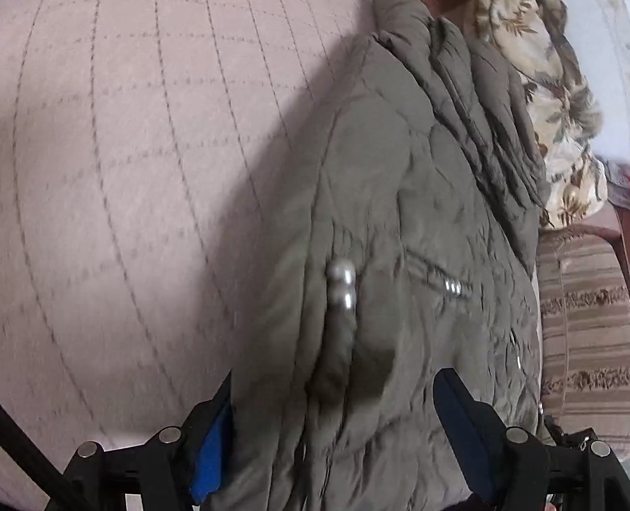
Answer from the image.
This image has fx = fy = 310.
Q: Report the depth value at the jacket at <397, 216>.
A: 0.168 m
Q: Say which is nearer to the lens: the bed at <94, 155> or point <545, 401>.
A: the bed at <94, 155>
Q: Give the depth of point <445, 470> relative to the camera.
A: 0.148 m
